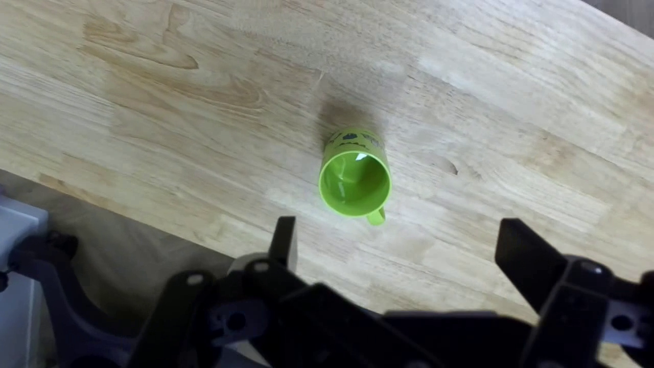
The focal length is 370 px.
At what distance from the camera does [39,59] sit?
48.9 centimetres

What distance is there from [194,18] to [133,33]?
83mm

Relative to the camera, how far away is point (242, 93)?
1.604 ft

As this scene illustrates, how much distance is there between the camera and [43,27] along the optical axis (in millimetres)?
471

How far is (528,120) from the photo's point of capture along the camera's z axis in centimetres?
48.1

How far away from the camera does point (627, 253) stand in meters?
0.558

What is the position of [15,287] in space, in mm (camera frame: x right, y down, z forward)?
(-1228, 398, 1472)

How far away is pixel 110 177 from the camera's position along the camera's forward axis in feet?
1.824

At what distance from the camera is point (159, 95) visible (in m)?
0.497

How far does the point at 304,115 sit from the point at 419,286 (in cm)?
33.2

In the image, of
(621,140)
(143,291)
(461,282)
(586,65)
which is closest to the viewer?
(586,65)

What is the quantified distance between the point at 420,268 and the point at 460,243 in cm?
7.3

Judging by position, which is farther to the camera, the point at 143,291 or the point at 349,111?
the point at 143,291

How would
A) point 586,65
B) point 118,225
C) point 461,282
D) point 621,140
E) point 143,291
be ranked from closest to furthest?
point 586,65, point 621,140, point 461,282, point 118,225, point 143,291

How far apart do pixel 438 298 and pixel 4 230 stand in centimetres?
156.3

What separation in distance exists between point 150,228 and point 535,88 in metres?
1.455

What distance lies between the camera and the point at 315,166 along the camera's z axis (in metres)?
0.526

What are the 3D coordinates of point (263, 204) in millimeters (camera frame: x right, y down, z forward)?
(-97, 28, 557)

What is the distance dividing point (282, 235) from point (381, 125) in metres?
0.380

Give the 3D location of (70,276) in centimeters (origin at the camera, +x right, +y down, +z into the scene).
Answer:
(-94.7, 33.0, 137.5)

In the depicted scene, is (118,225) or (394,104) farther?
(118,225)

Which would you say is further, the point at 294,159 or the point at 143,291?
the point at 143,291

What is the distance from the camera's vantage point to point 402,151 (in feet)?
1.669
